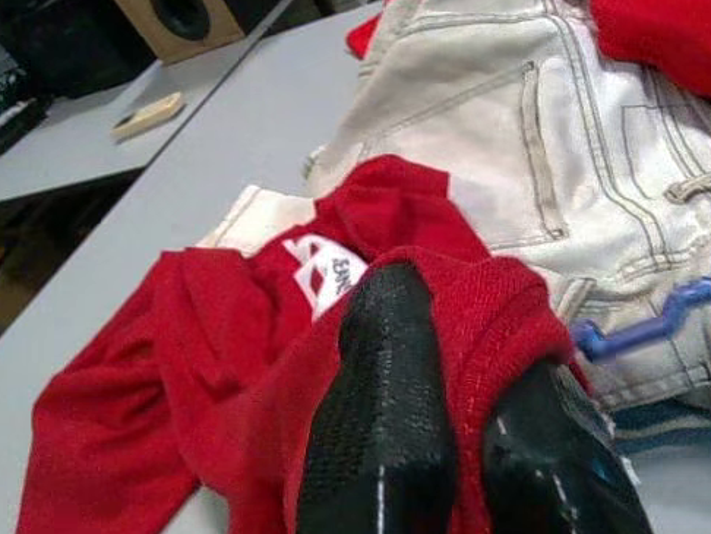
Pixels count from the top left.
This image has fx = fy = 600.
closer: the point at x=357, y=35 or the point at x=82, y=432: The point at x=82, y=432
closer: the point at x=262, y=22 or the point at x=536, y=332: The point at x=536, y=332
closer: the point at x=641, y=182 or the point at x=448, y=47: The point at x=641, y=182
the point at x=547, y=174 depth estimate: 355 mm
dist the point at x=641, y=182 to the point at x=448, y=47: 165 mm
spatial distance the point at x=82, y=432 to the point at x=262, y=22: 799 mm
